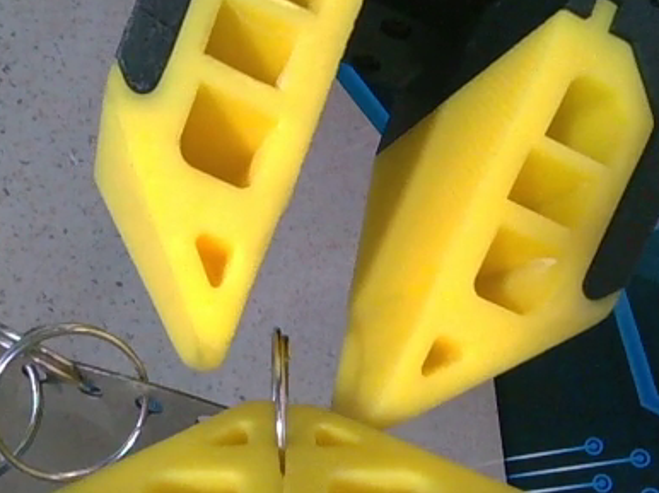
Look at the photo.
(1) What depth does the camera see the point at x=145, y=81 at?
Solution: 7.7 cm
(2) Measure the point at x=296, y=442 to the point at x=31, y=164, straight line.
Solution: 28.0 cm
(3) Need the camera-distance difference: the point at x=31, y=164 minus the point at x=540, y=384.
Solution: -46.5 cm
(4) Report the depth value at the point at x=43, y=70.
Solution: 33.8 cm
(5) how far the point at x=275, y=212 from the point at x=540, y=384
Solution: 75.1 cm
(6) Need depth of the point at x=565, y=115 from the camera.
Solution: 9.9 cm
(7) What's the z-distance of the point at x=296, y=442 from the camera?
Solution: 7.9 cm
